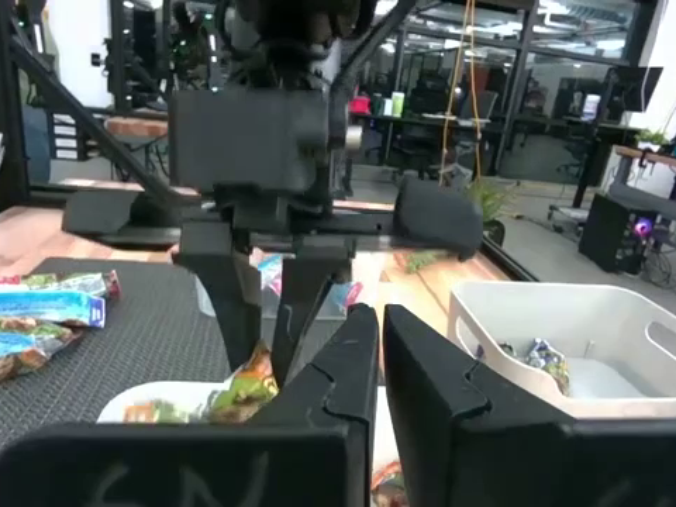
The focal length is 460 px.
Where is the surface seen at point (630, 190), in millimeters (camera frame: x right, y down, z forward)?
(2010, -431, 3092)

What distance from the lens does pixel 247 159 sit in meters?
0.153

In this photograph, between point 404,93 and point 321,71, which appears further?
point 404,93

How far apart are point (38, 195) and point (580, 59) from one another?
4.500 meters

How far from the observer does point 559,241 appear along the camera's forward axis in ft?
11.460

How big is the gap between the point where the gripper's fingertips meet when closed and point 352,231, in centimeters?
10.2

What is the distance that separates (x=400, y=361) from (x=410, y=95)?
422.0 centimetres

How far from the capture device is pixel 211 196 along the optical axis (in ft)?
0.656

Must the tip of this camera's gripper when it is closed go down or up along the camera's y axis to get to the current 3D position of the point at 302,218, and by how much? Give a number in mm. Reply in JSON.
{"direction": "up", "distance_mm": 34}

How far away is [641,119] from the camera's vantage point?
3.517m

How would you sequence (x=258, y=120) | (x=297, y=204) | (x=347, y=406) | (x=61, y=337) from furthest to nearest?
(x=61, y=337) → (x=297, y=204) → (x=258, y=120) → (x=347, y=406)

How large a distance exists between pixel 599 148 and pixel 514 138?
0.780 metres

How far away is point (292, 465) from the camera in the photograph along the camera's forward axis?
35 mm

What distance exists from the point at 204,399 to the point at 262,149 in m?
0.144

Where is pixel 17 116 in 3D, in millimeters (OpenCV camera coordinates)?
(-451, -194, 646)

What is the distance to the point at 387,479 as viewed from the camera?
24.9 centimetres

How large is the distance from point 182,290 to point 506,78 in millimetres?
4209

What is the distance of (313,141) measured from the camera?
0.500 ft

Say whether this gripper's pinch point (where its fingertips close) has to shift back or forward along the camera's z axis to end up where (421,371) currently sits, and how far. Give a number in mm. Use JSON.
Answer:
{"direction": "back", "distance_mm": 37}

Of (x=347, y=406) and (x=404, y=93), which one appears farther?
(x=404, y=93)

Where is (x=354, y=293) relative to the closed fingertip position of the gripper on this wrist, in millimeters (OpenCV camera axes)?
(5, 24, 375)

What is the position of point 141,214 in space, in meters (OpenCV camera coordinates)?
(-0.090, -0.018, 0.210)

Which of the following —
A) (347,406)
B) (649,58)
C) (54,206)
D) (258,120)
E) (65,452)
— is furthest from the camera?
(649,58)

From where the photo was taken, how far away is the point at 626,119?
3.471 meters

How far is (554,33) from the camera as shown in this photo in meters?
3.939

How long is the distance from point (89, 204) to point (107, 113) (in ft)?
6.028

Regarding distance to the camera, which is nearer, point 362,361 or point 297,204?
point 362,361
